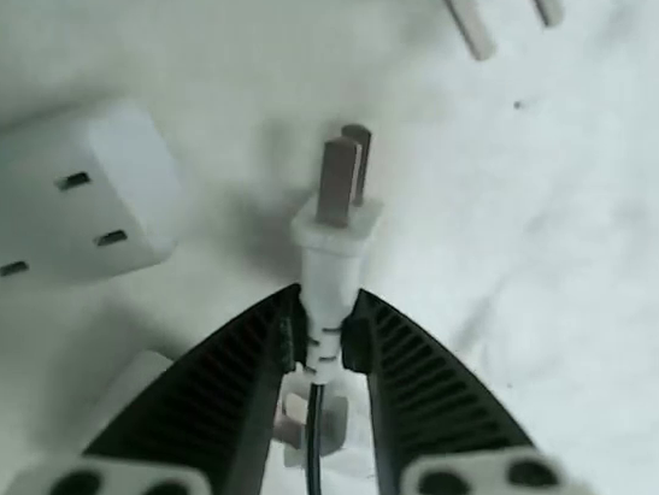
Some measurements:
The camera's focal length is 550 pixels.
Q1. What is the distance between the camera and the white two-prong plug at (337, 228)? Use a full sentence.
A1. The range from the camera to the white two-prong plug at (337, 228) is 0.111 meters.

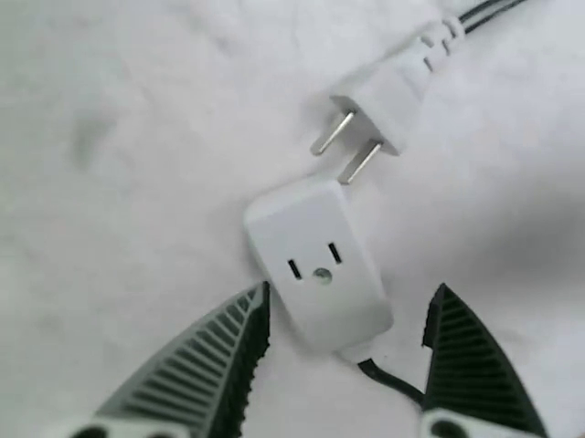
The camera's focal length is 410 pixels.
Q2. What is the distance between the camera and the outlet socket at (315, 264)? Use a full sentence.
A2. The range from the camera to the outlet socket at (315, 264) is 0.126 meters.

